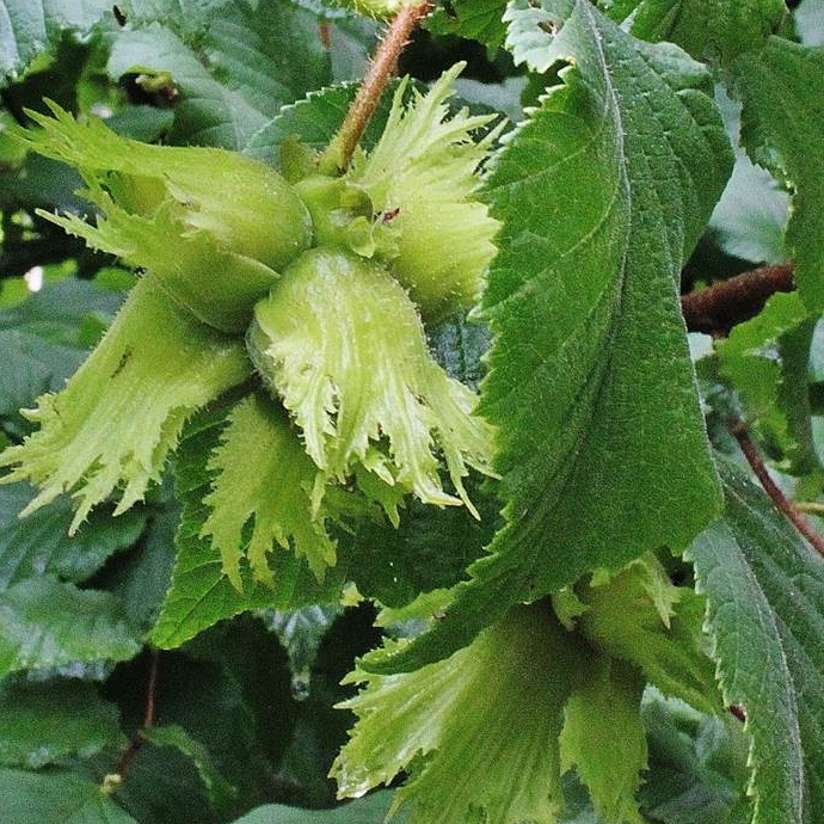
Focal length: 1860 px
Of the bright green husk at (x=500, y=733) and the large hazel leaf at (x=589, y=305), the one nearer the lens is the large hazel leaf.
